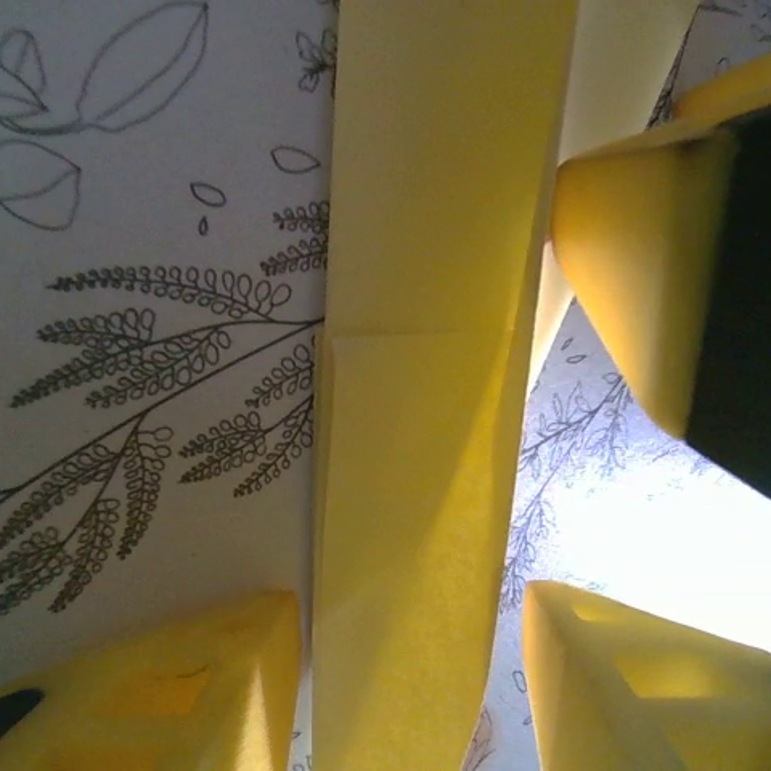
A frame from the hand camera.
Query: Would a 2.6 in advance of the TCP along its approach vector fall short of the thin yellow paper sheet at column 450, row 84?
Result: No.
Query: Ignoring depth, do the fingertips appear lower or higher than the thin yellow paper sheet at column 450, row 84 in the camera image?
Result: Lower.
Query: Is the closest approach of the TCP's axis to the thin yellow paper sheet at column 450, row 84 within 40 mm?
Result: No.
